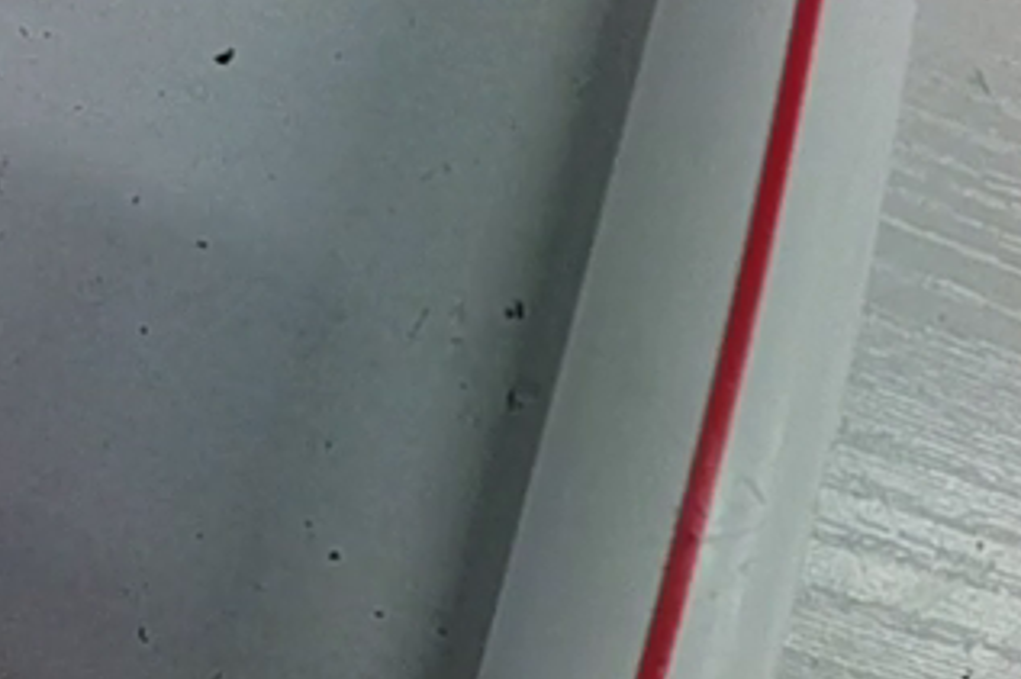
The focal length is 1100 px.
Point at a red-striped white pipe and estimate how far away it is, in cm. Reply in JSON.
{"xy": [639, 625], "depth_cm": 9.2}
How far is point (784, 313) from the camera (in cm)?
10.1
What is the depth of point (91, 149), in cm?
11.1
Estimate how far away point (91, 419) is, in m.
0.106
